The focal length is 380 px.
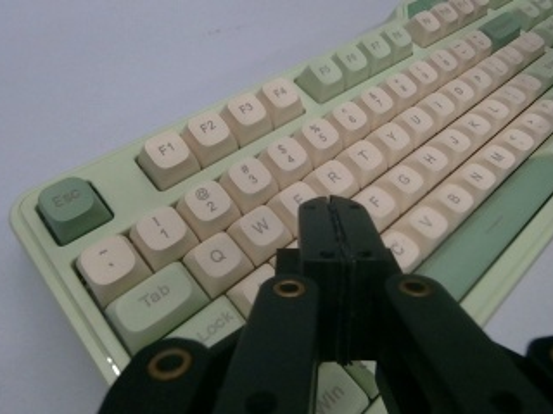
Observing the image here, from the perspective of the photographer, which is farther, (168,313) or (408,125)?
(408,125)

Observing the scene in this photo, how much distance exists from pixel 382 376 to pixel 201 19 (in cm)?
26.2

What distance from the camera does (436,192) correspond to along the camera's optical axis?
0.509ft

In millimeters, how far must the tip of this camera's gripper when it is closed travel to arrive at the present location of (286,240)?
26

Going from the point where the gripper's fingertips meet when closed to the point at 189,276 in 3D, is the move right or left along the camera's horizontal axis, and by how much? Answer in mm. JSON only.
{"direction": "left", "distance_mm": 42}

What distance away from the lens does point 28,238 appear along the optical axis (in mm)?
129

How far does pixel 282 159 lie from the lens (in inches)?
5.92

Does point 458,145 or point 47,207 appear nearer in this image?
point 47,207

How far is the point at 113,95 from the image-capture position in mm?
213

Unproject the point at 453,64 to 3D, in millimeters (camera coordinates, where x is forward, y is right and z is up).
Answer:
(199, 96, 77)

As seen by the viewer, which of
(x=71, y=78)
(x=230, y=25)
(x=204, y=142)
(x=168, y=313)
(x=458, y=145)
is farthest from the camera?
(x=230, y=25)

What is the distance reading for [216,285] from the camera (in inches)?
4.89

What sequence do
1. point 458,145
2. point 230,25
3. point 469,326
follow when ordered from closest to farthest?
point 469,326 → point 458,145 → point 230,25

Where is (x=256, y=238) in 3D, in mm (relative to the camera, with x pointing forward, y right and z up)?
(133, -7, -11)

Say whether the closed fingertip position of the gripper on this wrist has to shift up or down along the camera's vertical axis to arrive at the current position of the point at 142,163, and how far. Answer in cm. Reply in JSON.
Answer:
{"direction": "up", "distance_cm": 2.5}

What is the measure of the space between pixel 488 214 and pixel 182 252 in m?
0.121

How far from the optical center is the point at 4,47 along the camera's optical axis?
230 millimetres

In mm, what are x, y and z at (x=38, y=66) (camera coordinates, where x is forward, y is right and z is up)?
(223, -139, 82)

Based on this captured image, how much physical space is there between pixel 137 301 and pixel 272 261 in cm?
4.6

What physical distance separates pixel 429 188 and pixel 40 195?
0.486 ft

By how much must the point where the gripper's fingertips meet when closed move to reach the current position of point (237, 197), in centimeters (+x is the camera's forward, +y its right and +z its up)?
(2.9, -2.8, 1.1)

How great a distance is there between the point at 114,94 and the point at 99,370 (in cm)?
15.6

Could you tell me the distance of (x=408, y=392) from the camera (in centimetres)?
6.2

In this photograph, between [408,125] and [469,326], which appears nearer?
[469,326]

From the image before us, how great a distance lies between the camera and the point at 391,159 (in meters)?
0.164

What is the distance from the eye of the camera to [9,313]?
143 millimetres

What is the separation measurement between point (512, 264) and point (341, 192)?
0.073 metres
